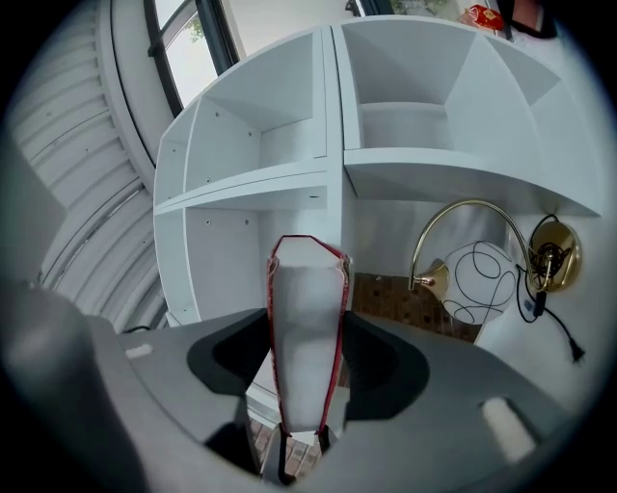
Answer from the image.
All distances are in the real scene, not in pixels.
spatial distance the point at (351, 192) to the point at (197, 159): 0.34m
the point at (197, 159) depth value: 0.26m
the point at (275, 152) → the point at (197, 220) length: 0.32m
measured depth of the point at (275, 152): 0.42m
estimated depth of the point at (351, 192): 0.19m
